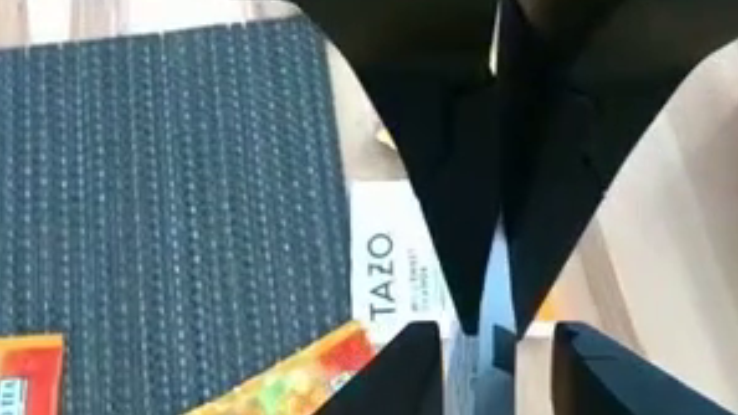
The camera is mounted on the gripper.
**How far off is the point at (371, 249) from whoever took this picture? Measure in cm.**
It's about 31.6 centimetres away.

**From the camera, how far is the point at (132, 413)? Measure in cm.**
Around 29.7 centimetres.

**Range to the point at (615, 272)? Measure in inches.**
Around 12.4 inches.

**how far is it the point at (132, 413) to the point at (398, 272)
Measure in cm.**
About 10.9 centimetres apart.

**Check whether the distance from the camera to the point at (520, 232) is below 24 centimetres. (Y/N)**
Y

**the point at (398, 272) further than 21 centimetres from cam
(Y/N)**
Y

